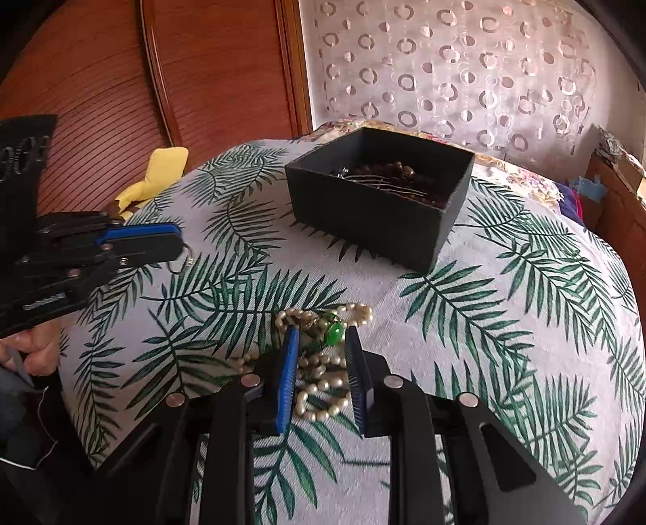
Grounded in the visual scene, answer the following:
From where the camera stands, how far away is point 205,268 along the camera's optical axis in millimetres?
201

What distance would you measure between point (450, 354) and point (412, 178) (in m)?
0.155

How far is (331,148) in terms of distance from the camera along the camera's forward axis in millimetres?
218

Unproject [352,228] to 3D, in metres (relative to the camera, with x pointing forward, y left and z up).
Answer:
(0.186, -0.024, 0.033)

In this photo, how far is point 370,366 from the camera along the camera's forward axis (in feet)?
0.301

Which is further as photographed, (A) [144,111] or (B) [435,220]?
(A) [144,111]

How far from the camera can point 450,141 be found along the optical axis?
160.2 cm

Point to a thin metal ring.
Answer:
[184, 261]

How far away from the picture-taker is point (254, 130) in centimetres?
101.3

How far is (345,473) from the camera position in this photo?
0.094 metres

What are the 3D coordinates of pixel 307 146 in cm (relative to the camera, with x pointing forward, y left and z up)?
(36.8, 2.3, 20.5)

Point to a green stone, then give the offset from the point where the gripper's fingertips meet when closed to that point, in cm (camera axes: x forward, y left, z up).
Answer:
(334, 333), offset (0.6, -0.6, 0.3)

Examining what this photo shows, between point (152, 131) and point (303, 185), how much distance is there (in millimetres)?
854

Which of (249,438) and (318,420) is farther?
(318,420)

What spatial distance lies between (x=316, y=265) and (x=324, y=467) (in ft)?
0.452

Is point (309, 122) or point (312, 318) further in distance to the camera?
point (309, 122)

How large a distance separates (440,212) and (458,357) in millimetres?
87

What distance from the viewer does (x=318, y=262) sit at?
0.625 ft

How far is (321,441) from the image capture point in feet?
0.351
